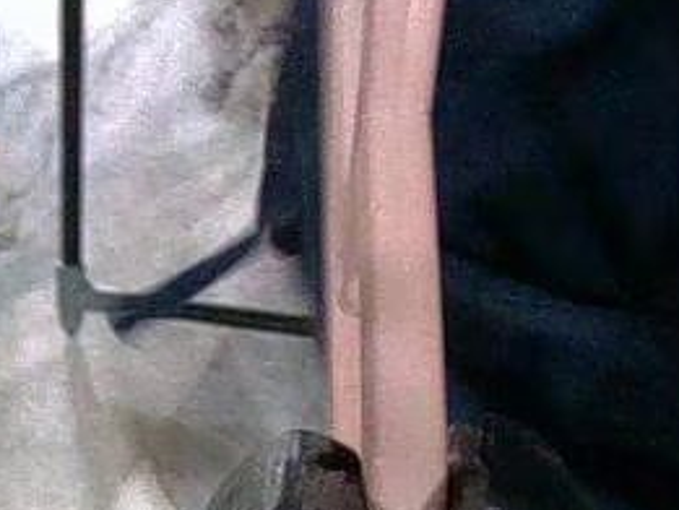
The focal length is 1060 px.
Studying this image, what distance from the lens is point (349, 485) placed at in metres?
0.077

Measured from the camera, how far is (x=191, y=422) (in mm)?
873

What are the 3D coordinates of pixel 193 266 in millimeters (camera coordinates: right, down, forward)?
(-134, 13, 978)

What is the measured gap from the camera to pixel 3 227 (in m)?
0.977

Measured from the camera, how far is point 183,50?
1.163 metres

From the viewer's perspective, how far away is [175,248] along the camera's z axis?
3.256 ft

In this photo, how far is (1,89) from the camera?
3.570ft

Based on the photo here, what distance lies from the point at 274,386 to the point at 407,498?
837mm

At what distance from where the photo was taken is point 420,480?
3.05 inches

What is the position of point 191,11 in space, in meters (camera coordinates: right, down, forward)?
(-0.164, -0.265, 1.203)

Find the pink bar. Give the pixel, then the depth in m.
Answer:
(399, 92), 0.086 m

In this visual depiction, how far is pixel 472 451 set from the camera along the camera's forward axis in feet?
0.255
